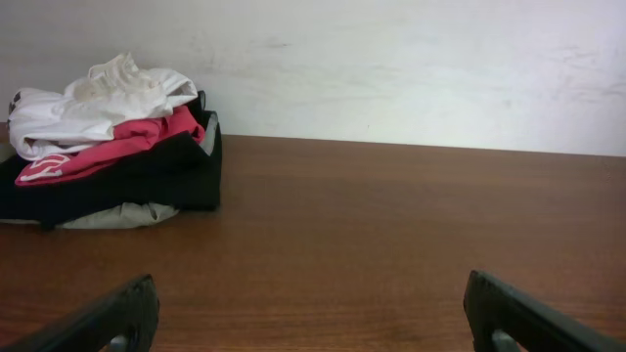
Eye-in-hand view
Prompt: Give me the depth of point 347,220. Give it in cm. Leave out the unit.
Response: 41

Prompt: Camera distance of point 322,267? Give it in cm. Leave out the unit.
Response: 34

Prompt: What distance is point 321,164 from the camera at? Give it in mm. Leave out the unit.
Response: 536

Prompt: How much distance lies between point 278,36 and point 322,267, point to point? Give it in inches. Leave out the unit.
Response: 15

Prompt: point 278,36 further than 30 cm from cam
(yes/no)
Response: yes

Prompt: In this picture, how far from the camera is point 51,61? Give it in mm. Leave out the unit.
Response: 537

